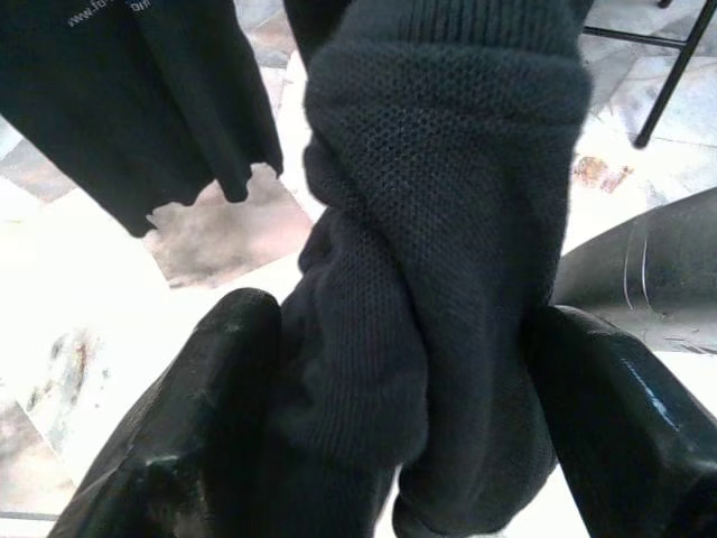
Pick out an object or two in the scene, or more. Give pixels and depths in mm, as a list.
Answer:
- dark garment (449, 225): 70 mm

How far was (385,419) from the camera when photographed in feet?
0.238

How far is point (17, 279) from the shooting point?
3.184 ft

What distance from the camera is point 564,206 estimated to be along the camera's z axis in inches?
3.19

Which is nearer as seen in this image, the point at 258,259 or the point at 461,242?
the point at 461,242

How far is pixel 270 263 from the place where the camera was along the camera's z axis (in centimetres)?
94.2

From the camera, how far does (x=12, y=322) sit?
0.935 metres

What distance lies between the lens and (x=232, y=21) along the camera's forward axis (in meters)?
0.583

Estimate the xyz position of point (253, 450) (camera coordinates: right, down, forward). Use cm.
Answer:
(-1.8, 2.8, 7.2)

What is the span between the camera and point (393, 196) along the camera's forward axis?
67 mm

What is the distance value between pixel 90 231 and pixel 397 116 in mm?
1121

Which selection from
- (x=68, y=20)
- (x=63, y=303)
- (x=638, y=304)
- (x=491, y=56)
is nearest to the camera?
(x=491, y=56)

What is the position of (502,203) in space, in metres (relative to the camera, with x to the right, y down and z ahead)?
(0.022, -0.011, 0.073)

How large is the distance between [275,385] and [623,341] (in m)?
0.060

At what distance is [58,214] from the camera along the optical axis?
3.356 feet

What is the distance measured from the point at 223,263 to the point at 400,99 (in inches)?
36.57
